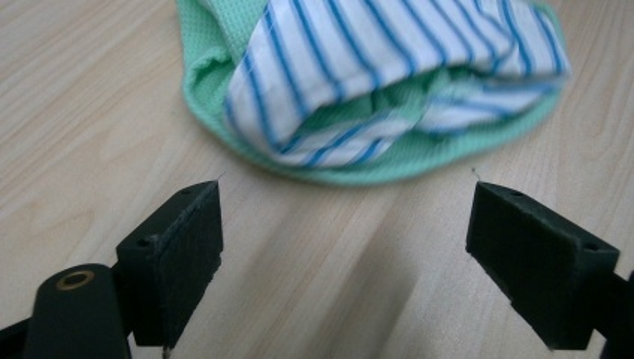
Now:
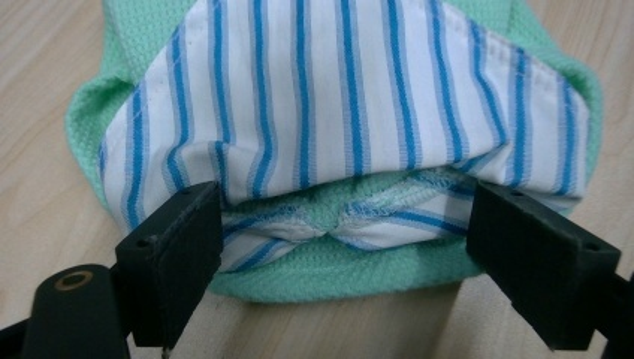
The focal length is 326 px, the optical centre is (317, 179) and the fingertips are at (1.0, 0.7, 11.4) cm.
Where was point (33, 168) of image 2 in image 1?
[122, 118]
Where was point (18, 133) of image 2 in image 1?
[112, 91]
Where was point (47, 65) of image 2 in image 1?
[137, 42]
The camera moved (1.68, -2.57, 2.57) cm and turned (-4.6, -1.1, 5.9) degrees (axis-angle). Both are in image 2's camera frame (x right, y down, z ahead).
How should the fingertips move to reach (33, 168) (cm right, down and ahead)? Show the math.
Match in image 1: (122, 118)
Lens distortion: small
With the camera's turn undone = (122, 118) rotated by (4.6, 1.1, -5.9) degrees = (121, 112)
Parallax in x = 121 − 33 = 88 px
Pixels from centre = 121 − 317 = -196 px
Depth = (focal length × move right − pixels from centre × move ahead) / parallax = (326 × 1.68 − (-196) × 2.57) / 88 = (547.68 − (-503.72)) / 88 = 1051.4 / 88 = 11.9 cm
Right of the camera = (x − centre x) × depth / focal length = (33 − 317) × 11.9 / 326 = -10.4 cm
Down from the camera = (y − centre y) × depth / focal length = (168 − 179) × 11.9 / 326 = -0.4 cm
Offset = (right, down, depth) − fingertips = (-10.4, -0.4, 11.9) − (1.0, 0.7, 11.4) = (-11.4, -1.1, 0.5) cm
Between the fingers? no
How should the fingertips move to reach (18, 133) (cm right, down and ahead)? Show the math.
Match in image 1: (112, 91)
Lens distortion: small
With the camera's turn undone = (112, 91) rotated by (4.6, 1.1, -5.9) degrees = (107, 85)
Parallax in x = 107 − 18 = 89 px
Pixels from centre = 107 − 317 = -210 px
Depth = (focal length × move right − pixels from centre × move ahead) / parallax = (326 × 1.68 − (-210) × 2.57) / 89 = (547.68 − (-539.7)) / 89 = 1087.38 / 89 = 12.2 cm
Right of the camera = (x − centre x) × depth / focal length = (18 − 317) × 12.2 / 326 = -11.2 cm
Down from the camera = (y − centre y) × depth / focal length = (133 − 179) × 12.2 / 326 = -1.7 cm
Offset = (right, down, depth) − fingertips = (-11.2, -1.7, 12.2) − (1.0, 0.7, 11.4) = (-12.2, -2.4, 0.8) cm
Between the fingers? no
